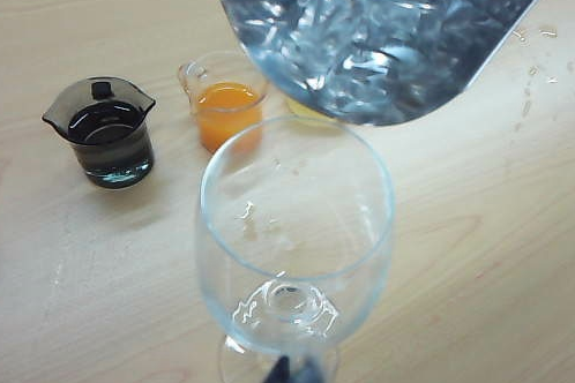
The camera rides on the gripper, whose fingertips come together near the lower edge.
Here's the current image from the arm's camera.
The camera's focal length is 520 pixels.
the ice scoop left or right of hand - Right.
TCP approach offset of the ice scoop - 11.6 cm.
